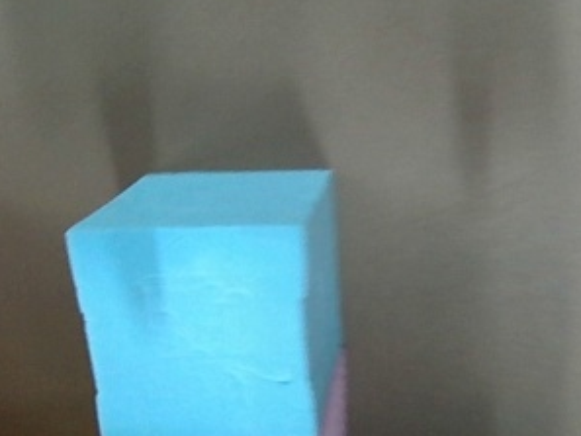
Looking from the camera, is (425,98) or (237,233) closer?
(237,233)

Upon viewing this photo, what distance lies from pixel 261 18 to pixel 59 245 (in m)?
0.10

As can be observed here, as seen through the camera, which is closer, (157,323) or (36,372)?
(157,323)

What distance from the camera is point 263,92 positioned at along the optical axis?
0.24 meters

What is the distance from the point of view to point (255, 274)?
0.19 m

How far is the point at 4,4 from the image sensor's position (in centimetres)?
24.2

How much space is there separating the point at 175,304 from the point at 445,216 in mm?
91

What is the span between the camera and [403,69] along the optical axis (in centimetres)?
22.6

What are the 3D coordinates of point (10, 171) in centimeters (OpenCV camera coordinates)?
(-8.8, -1.5, 25.8)

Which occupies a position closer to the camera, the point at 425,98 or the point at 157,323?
the point at 157,323

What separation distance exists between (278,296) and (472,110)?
8.5 cm

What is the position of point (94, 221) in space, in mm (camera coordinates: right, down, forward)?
(-48, 1, 199)

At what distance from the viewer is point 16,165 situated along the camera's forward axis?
25.7 centimetres

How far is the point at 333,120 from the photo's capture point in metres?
0.23

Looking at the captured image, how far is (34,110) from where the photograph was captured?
0.25 meters

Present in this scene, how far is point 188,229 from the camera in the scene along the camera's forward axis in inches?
7.44

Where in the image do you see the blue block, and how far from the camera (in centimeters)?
[208,305], 19.4 centimeters
